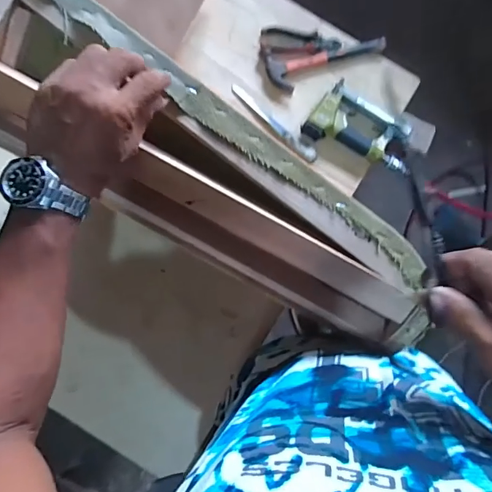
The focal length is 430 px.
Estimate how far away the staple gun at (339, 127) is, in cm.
91.1
